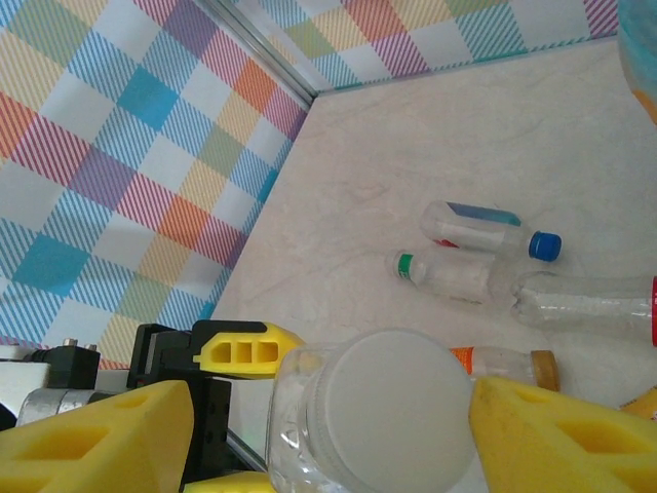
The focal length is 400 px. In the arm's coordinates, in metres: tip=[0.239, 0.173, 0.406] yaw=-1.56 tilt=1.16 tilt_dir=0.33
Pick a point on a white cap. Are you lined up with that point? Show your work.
White cap: at (395, 406)
Where the gripper would land if lowered vertically: (384, 417)
Offset right in the picture ≈ 0.003 m
Offset up in the picture ≈ 0.003 m
Picture right, in the arm's axes = (cos(yaw), sin(yaw)) = (cos(-1.56), sin(-1.56)) = (0.011, -1.000)
Picture up, in the arm's axes = (-sin(yaw), cos(yaw)) = (1.000, 0.011)
Move = offset right × picture right + offset up × picture up = 0.003 × (0.011, -1.000) + 0.003 × (1.000, 0.011) = (0.003, -0.003) m
Goal = tip + move = (0.239, 0.173) + (0.003, -0.003) = (0.242, 0.170) m
Distance to move = √(0.003² + (-0.003)²) = 0.004 m
Lined up (within 0.02 m)? 0.004 < 0.02, so yes
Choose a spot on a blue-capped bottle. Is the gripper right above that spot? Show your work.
Blue-capped bottle: at (482, 228)
Where the gripper would land if lowered vertically: (384, 417)
Offset right in the picture ≈ -0.020 m (measured in the arm's xy plane; from this camera angle, the point appears right of the landing spot)
Offset up in the picture ≈ 0.263 m
Picture right, in the arm's axes = (cos(yaw), sin(yaw)) = (cos(-1.56), sin(-1.56)) = (0.011, -1.000)
Picture up, in the arm's axes = (-sin(yaw), cos(yaw)) = (1.000, 0.011)
Move = offset right × picture right + offset up × picture up = -0.020 × (0.011, -1.000) + 0.263 × (1.000, 0.011) = (0.263, 0.023) m
Goal = tip + move = (0.239, 0.173) + (0.263, 0.023) = (0.502, 0.196) m
Distance to move = √(0.263² + 0.023²) = 0.264 m
Lined up (within 0.02 m)? 0.264 ≥ 0.02, so no
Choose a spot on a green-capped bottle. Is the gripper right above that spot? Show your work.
Green-capped bottle: at (447, 275)
Where the gripper would land if lowered vertically: (384, 417)
Offset right in the picture ≈ -0.076 m (measured in the arm's xy plane; from this camera angle, the point appears right of the landing spot)
Offset up in the picture ≈ 0.220 m
Picture right, in the arm's axes = (cos(yaw), sin(yaw)) = (cos(-1.56), sin(-1.56)) = (0.011, -1.000)
Picture up, in the arm's axes = (-sin(yaw), cos(yaw)) = (1.000, 0.011)
Move = offset right × picture right + offset up × picture up = -0.076 × (0.011, -1.000) + 0.220 × (1.000, 0.011) = (0.219, 0.078) m
Goal = tip + move = (0.239, 0.173) + (0.219, 0.078) = (0.458, 0.251) m
Distance to move = √(0.219² + 0.078²) = 0.232 m
Lined up (within 0.02 m)? 0.232 ≥ 0.02, so no
